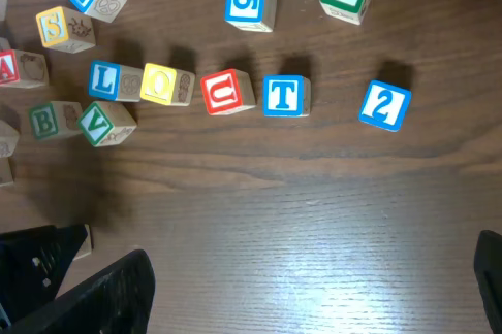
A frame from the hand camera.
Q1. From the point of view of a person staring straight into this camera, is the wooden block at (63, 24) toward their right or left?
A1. right

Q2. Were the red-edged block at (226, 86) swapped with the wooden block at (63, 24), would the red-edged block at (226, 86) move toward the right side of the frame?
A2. no

